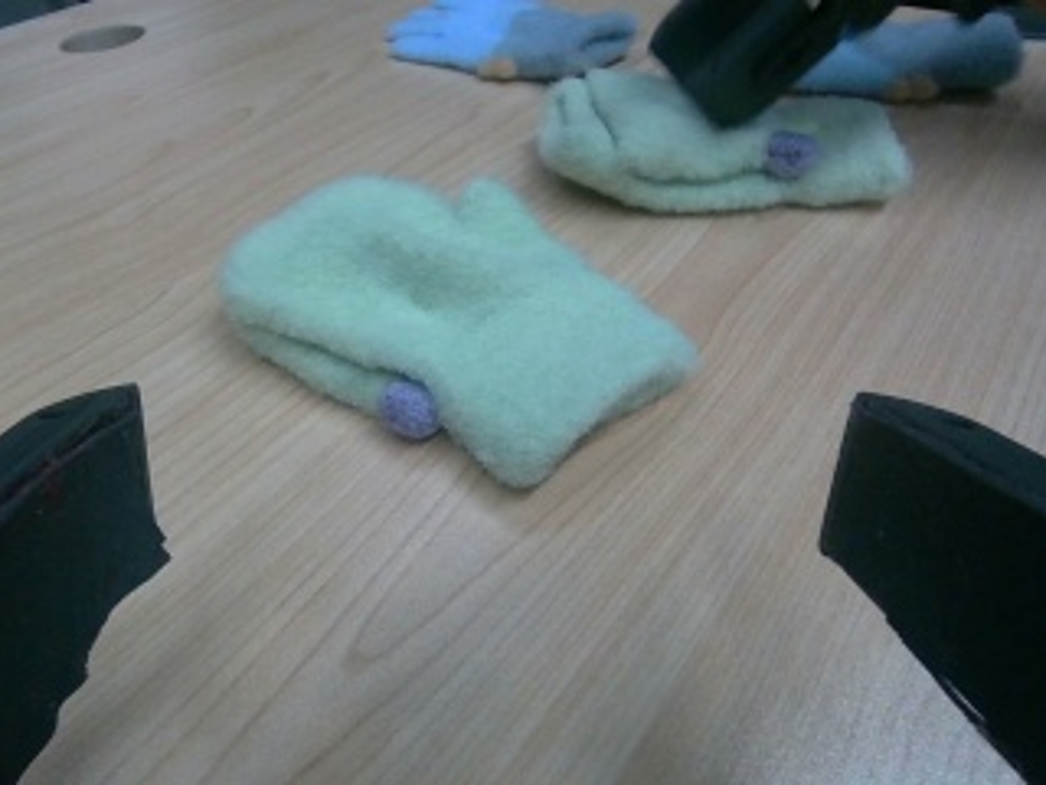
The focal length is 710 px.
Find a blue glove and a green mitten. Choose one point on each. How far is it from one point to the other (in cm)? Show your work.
Blue glove: pixel (505, 40), depth ≈ 33.5 cm
Green mitten: pixel (393, 286), depth ≈ 18.3 cm
Offset in the image plane ≈ 14.7 cm
Depth offset = 33.5 - 18.3 = 15.2 cm
Total distance = sqrt(offset in the image plane^2 + depth offset^2) = sqrt(14.7^2 + 15.2^2) = 21.1 cm
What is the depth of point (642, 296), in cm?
20.5
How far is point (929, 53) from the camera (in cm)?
28.8
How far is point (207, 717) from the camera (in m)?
0.125
